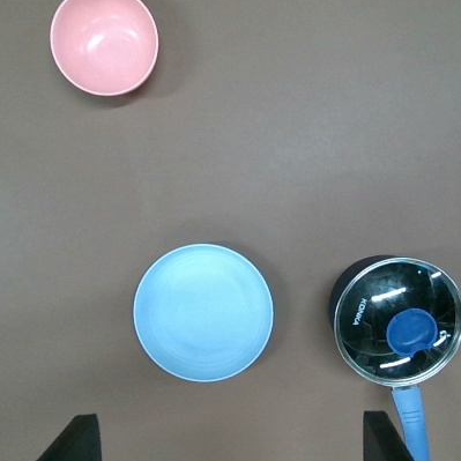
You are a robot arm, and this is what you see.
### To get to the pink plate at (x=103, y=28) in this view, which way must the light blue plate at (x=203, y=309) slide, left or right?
left

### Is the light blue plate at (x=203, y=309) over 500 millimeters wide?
no

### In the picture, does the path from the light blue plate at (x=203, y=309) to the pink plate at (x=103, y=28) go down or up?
up

